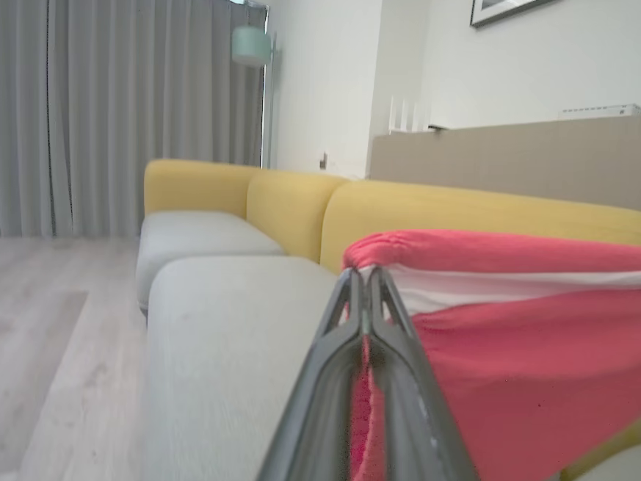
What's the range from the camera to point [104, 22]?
Approximately 2.79 meters.

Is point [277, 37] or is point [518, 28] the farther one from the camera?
Point [277, 37] is further.

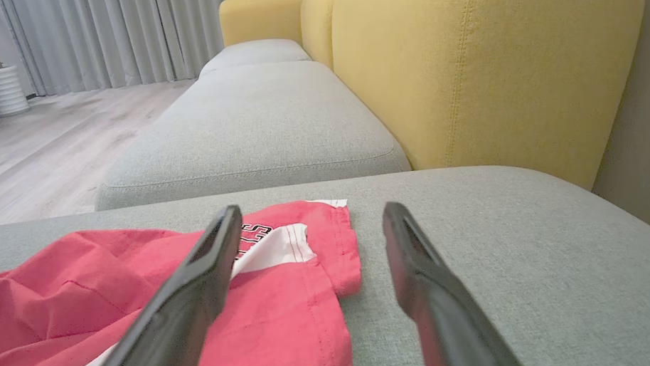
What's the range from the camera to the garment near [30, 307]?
Approximately 0.19 meters.

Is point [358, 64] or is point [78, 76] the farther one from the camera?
Point [78, 76] is further.

